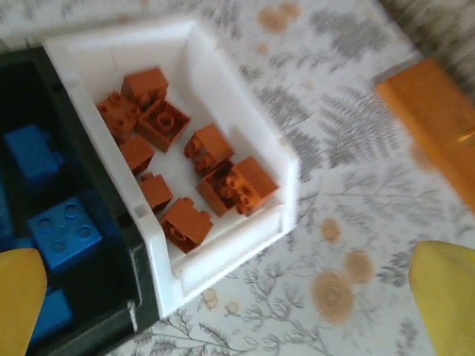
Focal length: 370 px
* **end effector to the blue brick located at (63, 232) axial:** 4 inches
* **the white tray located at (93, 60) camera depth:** 10 inches
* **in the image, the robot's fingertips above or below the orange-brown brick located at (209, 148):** below
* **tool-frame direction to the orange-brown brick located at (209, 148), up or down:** down
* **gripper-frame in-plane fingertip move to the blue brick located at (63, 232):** 4 inches left, then 3 inches down
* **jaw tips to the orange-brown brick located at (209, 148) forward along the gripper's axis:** 7 inches
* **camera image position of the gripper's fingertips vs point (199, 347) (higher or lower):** higher
